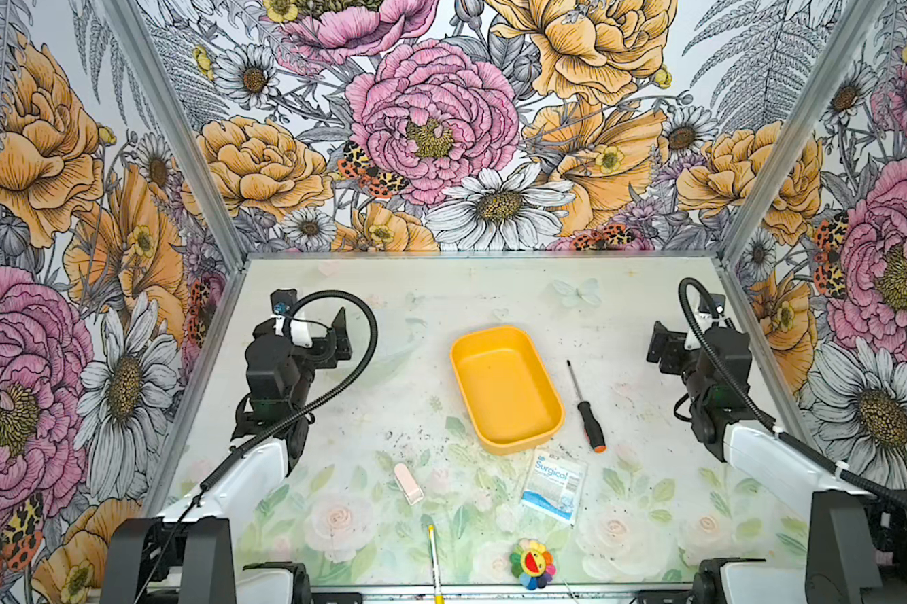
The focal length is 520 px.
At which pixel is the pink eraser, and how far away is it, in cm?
(408, 485), 85.7 cm
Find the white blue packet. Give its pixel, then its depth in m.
(554, 486), 0.878 m
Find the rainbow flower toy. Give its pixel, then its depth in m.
(530, 561), 0.795 m
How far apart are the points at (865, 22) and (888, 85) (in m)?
0.12
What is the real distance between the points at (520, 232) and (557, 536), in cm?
67.9
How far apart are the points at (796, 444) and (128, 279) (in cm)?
100.0
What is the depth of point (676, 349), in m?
0.81
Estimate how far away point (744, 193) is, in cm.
115.6
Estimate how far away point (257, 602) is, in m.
0.56
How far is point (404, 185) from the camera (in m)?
1.13
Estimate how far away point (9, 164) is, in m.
0.65
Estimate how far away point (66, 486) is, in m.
0.74
